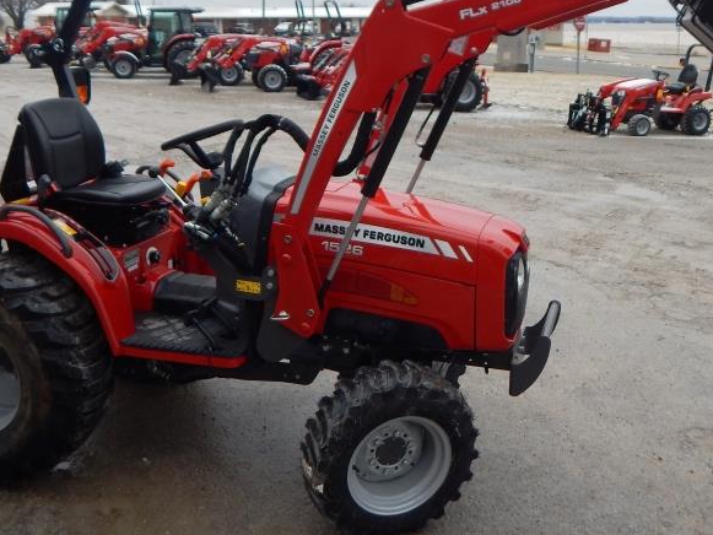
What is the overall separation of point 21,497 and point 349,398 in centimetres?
151

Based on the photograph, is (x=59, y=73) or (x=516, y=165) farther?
(x=516, y=165)

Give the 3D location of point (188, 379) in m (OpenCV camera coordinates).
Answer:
(-0.79, 0.52, 3.74)

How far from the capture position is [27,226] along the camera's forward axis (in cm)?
330

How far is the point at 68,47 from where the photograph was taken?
4.03 metres

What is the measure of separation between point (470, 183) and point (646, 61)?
42.1 meters

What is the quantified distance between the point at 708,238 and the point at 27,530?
670 cm

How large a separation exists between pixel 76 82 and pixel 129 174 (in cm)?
69

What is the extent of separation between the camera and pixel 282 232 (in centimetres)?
302

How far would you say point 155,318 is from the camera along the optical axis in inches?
142

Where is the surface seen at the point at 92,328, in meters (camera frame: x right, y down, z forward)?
(-1.11, 0.25, 3.32)

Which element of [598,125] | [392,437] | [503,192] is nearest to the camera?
[392,437]

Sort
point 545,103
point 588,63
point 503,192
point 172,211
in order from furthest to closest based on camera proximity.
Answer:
point 588,63 → point 545,103 → point 503,192 → point 172,211

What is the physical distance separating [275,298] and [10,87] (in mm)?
19122

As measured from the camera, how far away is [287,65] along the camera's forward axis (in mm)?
21009

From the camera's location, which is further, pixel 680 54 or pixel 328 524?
pixel 680 54

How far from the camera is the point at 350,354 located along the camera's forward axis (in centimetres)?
335

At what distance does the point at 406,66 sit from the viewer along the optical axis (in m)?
2.68

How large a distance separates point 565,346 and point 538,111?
46.7 ft

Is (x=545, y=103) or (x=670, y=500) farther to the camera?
(x=545, y=103)

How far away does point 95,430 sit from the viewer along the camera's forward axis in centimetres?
383

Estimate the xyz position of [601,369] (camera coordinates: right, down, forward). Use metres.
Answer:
(1.50, 0.62, 4.78)

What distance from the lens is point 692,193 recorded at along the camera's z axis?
31.7 feet
